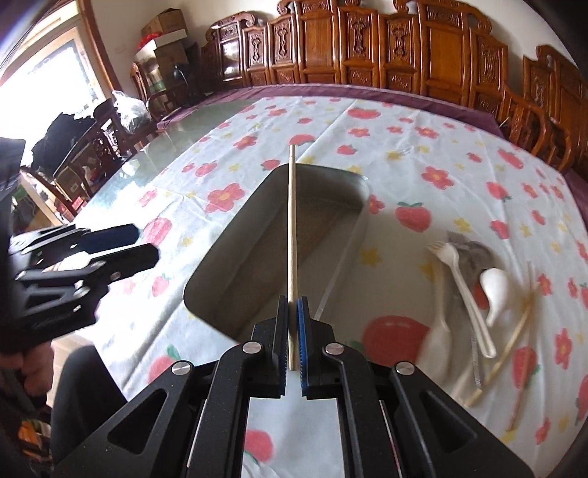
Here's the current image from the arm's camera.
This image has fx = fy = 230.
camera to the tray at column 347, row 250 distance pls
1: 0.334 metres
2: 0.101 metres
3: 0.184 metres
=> 3
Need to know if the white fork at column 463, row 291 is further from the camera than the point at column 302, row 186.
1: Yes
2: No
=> 2
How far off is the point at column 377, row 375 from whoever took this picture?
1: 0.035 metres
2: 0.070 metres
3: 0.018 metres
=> 2
